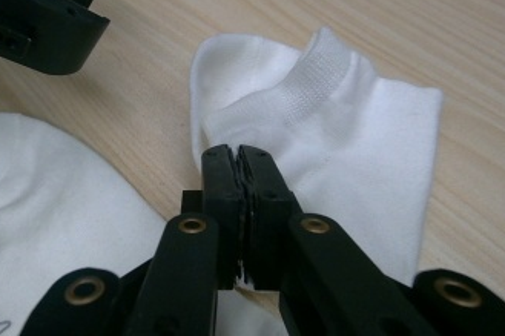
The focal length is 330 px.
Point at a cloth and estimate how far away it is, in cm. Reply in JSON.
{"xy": [343, 123], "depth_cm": 10.3}
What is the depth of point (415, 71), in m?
0.151
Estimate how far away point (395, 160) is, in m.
0.103
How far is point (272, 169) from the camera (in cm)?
8.3
